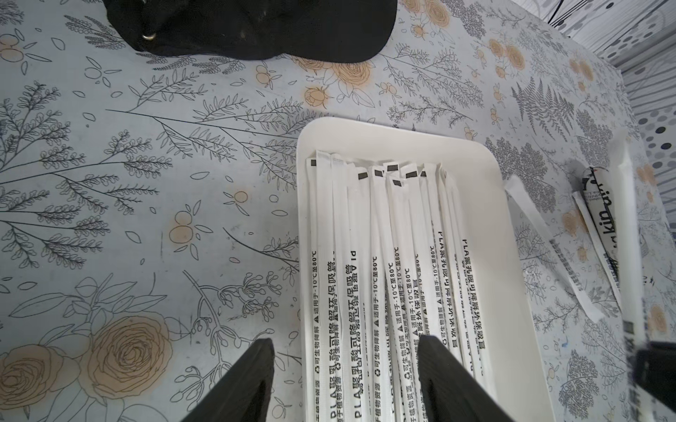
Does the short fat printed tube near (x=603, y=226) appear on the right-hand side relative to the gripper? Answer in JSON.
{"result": true}
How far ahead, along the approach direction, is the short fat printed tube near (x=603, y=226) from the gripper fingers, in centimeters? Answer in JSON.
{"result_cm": 20}
